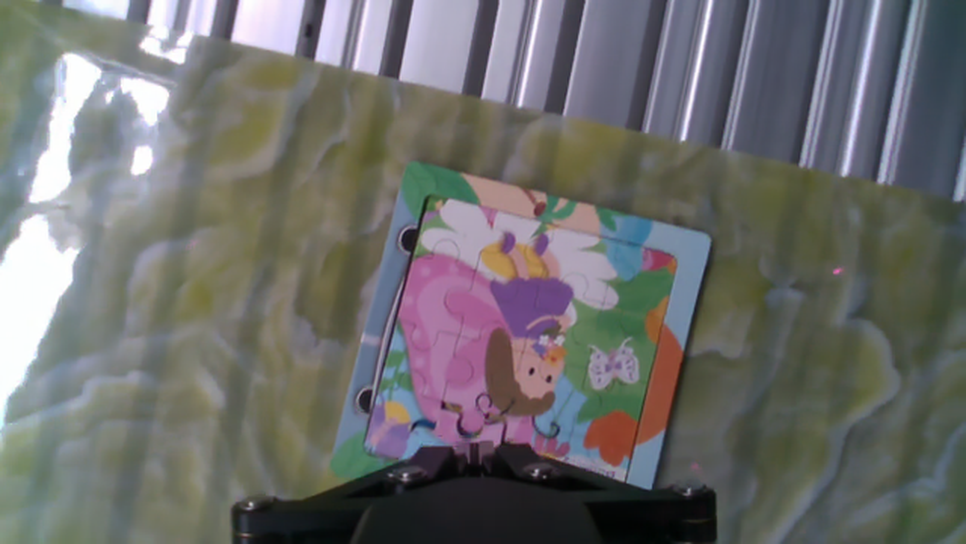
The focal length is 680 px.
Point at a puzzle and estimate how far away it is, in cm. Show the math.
Pixel: (527, 316)
Edge pixels: (370, 317), (672, 390)
Size in pixels = √((672 − 370)² + (390 − 317)²) = 311 px
Physical size ≈ 14.6 cm
Depth = focal length × physical size / size in pixels = 680 × 14.6 / 311 = 31.9 cm
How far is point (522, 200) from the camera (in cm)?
32.0
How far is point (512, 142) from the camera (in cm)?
32.5
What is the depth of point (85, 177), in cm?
31.7
